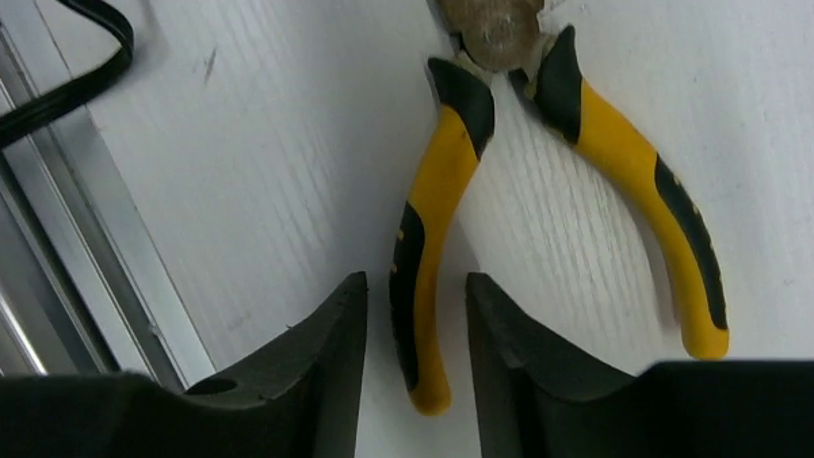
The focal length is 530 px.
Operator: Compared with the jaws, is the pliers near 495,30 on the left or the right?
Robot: Easy: right.
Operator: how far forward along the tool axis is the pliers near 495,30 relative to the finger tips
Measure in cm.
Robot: Something like 3 centimetres.
